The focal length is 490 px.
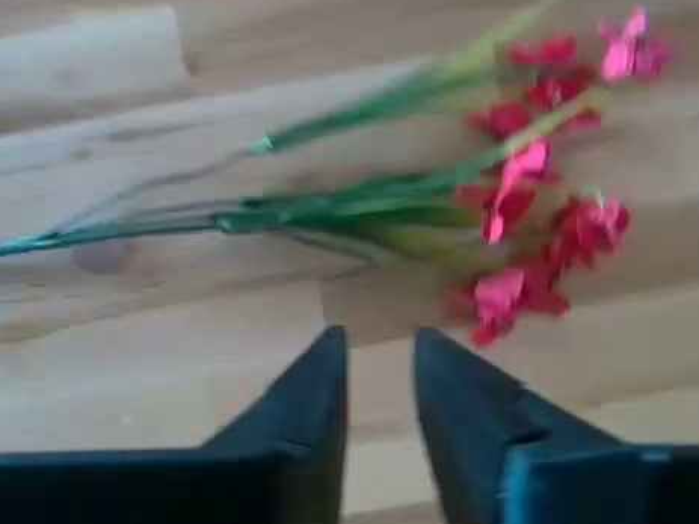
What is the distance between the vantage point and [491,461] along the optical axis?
0.065 meters

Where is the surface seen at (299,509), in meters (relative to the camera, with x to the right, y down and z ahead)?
(-0.005, 0.023, 0.046)

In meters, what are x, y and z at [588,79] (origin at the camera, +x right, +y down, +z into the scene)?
(0.114, -0.087, 0.235)

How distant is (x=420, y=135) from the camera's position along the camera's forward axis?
0.236m

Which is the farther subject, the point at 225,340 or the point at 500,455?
the point at 225,340

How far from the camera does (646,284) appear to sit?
248 millimetres

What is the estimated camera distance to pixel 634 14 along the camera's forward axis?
0.231 metres

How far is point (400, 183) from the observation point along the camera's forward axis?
0.780 feet

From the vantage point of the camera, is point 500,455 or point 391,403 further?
point 391,403

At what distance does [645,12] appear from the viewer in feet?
0.758

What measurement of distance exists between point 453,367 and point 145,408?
0.215 m

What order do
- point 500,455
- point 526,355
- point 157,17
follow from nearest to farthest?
1. point 500,455
2. point 157,17
3. point 526,355

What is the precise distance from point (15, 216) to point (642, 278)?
313 millimetres

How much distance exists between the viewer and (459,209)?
24.0 cm

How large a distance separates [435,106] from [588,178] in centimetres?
8.3

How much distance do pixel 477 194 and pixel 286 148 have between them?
95 millimetres

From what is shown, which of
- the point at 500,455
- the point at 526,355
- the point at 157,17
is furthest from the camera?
the point at 526,355

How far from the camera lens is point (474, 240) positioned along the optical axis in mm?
243

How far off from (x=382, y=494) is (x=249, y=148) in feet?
0.624

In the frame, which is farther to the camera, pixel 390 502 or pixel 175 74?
pixel 390 502

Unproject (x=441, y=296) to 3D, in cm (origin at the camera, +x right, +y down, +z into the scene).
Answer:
(4.6, 1.7, 24.6)

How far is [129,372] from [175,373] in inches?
0.94

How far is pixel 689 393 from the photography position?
0.837 feet
